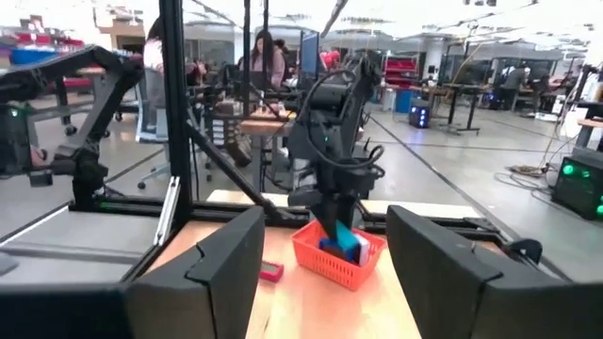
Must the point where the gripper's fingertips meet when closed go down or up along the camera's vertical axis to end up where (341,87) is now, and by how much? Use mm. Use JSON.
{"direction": "up", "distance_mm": 155}

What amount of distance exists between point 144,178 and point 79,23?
9.982 feet

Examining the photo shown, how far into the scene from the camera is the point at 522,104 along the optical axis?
18.542ft

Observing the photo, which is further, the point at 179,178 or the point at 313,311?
the point at 179,178

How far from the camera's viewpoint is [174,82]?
625mm

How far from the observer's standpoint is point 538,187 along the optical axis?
3.400 m

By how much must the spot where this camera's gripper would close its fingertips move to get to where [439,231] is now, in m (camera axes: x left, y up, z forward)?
(-0.027, 0.001, -0.027)

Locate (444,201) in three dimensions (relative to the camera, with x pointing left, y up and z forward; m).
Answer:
(-1.397, -0.340, 2.953)

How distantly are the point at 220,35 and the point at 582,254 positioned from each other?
4996mm

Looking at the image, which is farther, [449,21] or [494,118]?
[494,118]

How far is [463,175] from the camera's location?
144.06 inches

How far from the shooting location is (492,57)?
17.578ft

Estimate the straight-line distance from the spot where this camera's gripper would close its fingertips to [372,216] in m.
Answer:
0.667

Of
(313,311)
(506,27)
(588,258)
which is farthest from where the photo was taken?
(506,27)

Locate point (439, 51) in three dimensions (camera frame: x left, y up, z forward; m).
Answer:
(-2.520, 2.088, 5.496)

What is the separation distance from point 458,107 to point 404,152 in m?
2.511

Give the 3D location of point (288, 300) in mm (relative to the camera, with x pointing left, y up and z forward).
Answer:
(18, -215, 490)

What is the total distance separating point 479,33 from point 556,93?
172.6 cm

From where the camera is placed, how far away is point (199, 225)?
704 millimetres

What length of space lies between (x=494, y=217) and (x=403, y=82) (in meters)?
3.705

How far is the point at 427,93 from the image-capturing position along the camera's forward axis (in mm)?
5897

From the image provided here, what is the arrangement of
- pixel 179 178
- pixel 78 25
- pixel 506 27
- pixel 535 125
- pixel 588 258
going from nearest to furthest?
pixel 179 178, pixel 588 258, pixel 78 25, pixel 506 27, pixel 535 125

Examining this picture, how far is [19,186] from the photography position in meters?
2.739

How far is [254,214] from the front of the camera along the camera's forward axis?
0.096m

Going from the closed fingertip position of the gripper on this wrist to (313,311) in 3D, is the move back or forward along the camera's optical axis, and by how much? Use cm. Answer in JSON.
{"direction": "forward", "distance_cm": 36.2}

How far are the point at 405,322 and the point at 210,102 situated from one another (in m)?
1.823

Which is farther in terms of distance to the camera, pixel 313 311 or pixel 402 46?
pixel 402 46
